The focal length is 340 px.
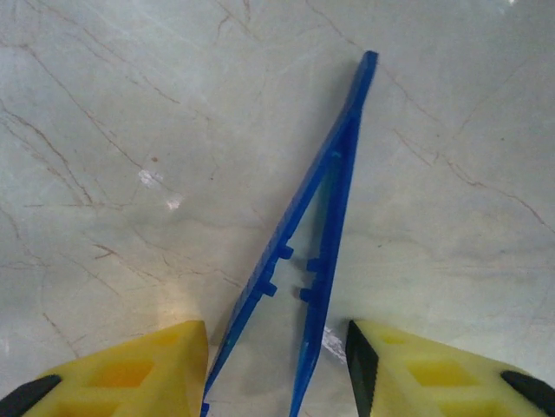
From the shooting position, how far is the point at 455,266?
85mm

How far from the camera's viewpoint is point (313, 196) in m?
0.080

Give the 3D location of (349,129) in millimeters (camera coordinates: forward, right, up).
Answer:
(73, 16, 17)

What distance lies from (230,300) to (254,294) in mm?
10

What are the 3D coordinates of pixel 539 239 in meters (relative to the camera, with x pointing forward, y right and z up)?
(0.082, 0.065, -0.007)

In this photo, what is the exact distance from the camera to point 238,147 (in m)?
0.078

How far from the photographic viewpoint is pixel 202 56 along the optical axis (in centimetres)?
7.3

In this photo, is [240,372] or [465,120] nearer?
[465,120]

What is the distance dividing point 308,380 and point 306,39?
0.086 m

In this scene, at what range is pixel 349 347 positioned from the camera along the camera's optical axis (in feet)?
0.295

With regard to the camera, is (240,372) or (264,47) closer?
(264,47)

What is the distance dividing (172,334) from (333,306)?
0.041 meters

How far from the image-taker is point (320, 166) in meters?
0.076

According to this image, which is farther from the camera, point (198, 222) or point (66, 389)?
point (198, 222)

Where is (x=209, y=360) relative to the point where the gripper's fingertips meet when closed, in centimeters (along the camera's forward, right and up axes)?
(0.3, -2.0, -0.7)

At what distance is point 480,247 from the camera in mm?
83

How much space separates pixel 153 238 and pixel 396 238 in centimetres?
6.1

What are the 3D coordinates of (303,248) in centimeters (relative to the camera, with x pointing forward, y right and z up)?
(8.4, 0.7, -1.0)

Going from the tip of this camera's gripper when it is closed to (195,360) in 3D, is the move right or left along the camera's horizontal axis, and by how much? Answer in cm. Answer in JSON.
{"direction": "left", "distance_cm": 1.9}

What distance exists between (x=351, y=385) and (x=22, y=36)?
0.119 m

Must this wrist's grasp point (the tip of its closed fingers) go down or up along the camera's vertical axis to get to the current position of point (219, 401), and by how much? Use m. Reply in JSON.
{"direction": "down", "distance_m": 0.022}

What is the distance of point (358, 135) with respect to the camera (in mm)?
77

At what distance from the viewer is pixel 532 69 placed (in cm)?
7.1

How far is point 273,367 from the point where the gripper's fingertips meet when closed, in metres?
0.010

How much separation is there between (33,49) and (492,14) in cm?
9.8
